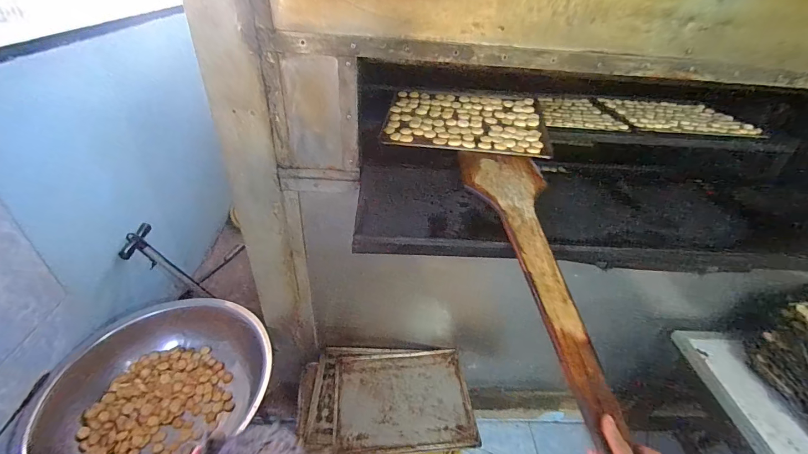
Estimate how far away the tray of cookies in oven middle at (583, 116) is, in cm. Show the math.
Edge pixels: (544, 120), (629, 126)
True size ≈ 29.3 cm
Size in pixels = √((629 - 544)² + (126 - 120)²) = 85 px
Focal length ≈ 350 px
Depth = focal length · true size / size in pixels = 350 · 29.3 / 85 = 120.6 cm
